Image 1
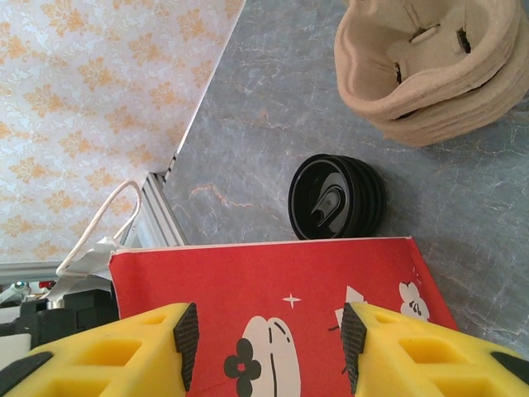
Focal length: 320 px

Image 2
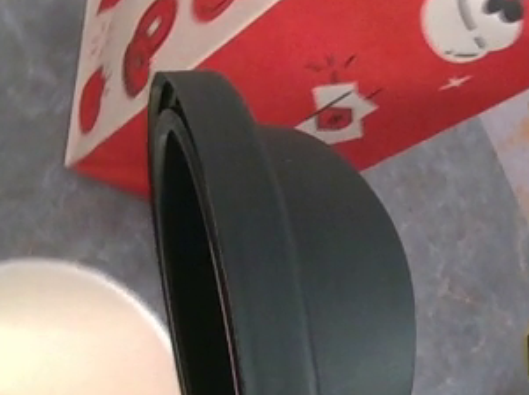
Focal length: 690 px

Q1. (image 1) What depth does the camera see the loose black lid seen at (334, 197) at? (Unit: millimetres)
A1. 307

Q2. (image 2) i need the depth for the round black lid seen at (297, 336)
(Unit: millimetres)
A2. 73

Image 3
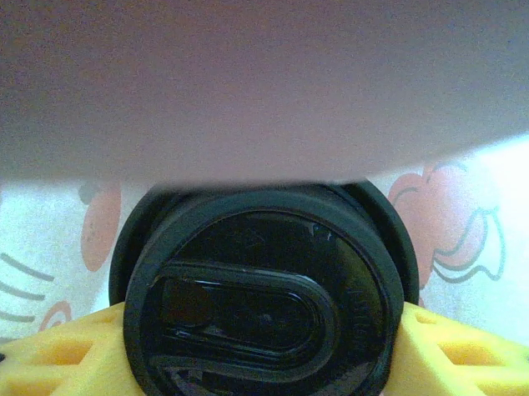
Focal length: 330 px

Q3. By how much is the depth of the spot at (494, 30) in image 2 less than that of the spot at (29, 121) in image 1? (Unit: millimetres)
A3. 282

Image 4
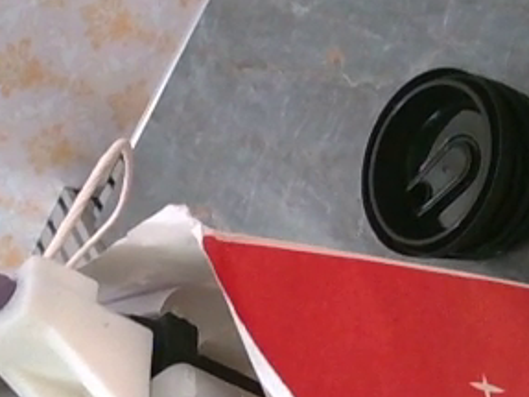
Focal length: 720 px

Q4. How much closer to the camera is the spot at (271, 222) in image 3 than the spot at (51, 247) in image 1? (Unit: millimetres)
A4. 647

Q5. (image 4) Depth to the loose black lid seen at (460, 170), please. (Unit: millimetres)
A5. 337

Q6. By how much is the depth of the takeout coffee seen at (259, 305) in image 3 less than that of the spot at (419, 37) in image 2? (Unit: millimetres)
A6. 184

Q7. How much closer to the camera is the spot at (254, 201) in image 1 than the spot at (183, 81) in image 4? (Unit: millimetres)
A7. 172

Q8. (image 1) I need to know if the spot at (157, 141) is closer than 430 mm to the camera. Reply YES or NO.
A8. NO

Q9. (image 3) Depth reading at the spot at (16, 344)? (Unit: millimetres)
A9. 67

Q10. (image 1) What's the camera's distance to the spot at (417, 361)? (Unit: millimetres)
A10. 71

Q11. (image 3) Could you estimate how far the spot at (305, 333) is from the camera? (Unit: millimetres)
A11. 83

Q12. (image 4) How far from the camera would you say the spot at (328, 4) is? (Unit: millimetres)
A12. 512

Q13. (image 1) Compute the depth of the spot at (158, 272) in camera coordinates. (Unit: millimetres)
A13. 143

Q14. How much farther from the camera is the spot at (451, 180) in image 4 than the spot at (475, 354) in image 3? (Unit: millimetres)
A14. 269

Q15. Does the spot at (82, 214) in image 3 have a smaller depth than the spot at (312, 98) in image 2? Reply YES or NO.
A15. YES

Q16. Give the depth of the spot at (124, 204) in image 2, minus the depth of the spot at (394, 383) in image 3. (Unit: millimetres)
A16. 283

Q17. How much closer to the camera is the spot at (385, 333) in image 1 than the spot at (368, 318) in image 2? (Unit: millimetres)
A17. 26

